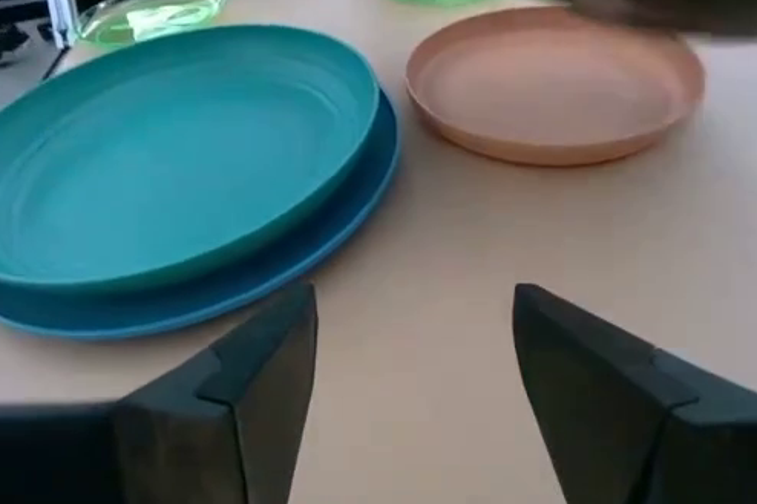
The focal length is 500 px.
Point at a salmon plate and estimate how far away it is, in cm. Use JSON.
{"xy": [552, 85], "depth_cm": 34.8}
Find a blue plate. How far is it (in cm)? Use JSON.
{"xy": [186, 301], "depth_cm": 21.9}
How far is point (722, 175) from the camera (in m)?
0.268
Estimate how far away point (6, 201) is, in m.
0.280
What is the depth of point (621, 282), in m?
0.227
